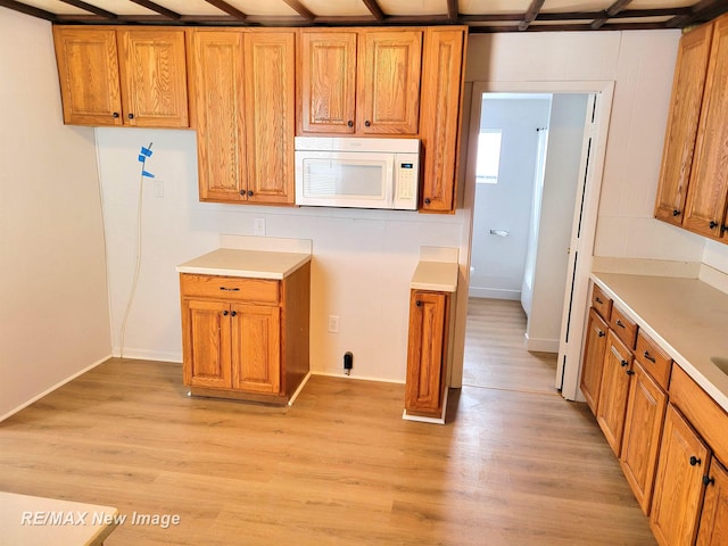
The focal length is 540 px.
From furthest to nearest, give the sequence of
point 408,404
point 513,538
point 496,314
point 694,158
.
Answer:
point 496,314 > point 408,404 > point 694,158 > point 513,538

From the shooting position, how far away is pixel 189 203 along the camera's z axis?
3820mm

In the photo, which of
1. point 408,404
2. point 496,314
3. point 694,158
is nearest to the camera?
point 694,158

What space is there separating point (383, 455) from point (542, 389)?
1421 mm

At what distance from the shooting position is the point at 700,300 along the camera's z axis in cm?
276

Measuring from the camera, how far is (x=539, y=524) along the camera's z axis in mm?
2395

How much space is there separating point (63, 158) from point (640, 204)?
12.1 ft

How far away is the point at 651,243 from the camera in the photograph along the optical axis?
3297mm

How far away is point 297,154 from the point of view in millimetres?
3221

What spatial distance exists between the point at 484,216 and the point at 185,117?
12.2 feet

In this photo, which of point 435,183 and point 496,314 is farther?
point 496,314

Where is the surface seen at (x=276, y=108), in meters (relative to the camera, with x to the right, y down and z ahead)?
(-0.53, -0.99, 3.24)

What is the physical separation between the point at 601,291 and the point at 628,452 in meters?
1.00

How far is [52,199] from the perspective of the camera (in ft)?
11.3

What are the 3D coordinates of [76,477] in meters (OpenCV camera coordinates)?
(-1.41, 1.01, 2.64)

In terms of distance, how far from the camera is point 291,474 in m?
2.71

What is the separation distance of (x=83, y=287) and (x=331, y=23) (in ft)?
8.05

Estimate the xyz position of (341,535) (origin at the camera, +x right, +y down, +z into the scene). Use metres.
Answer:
(-0.10, 1.13, 2.31)

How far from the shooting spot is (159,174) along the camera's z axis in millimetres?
3803

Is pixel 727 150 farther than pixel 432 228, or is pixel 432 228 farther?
pixel 432 228

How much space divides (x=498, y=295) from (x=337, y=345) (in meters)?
2.87

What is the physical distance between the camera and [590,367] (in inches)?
129

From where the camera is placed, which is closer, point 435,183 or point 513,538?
point 513,538
